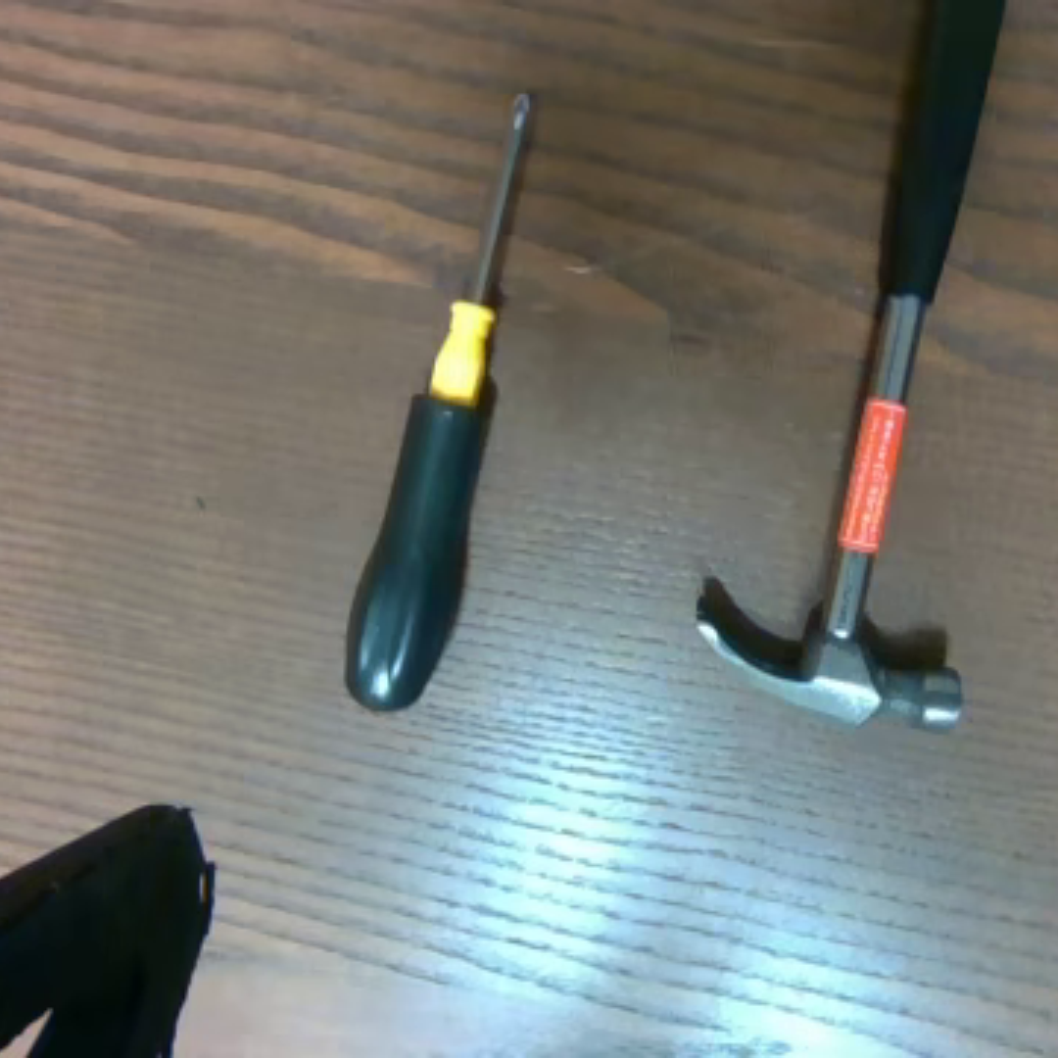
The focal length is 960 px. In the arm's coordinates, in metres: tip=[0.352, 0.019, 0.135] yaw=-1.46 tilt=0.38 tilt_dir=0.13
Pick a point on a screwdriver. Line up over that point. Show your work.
Screwdriver: pixel (404, 615)
Where the gripper would land: (675, 621)
Offset right in the image ≈ -0.064 m
Offset up in the image ≈ 0.004 m
Image right, in the arm's axes = (cos(yaw), sin(yaw)) = (cos(-1.46), sin(-1.46)) = (0.111, -0.994)
Image up, in the arm's axes = (-sin(yaw), cos(yaw)) = (0.994, 0.111)
Move = offset right × image right + offset up × image up = -0.064 × (0.111, -0.994) + 0.004 × (0.994, 0.111) = (-0.003, 0.064) m
Target = tip + move = (0.352, 0.019) + (-0.003, 0.064) = (0.349, 0.083) m
Distance to move = √((-0.003)² + 0.064²) = 0.064 m
Lined up before moving (within 0.02 m)? 0.064 ≥ 0.02, so no
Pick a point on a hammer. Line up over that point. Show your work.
Hammer: pixel (827, 674)
Where the gripper would land: (675, 621)
Offset right in the image ≈ 0.036 m
Offset up in the image ≈ -0.009 m
Image right, in the arm's axes = (cos(yaw), sin(yaw)) = (cos(-1.46), sin(-1.46)) = (0.111, -0.994)
Image up, in the arm's axes = (-sin(yaw), cos(yaw)) = (0.994, 0.111)
Move = offset right × image right + offset up × image up = 0.036 × (0.111, -0.994) + (-0.009) × (0.994, 0.111) = (-0.005, -0.037) m
Target = tip + move = (0.352, 0.019) + (-0.005, -0.037) = (0.347, -0.018) m
Distance to move = √((-0.005)² + (-0.037)²) = 0.037 m
Lined up before moving (within 0.02 m)? 0.037 ≥ 0.02, so no
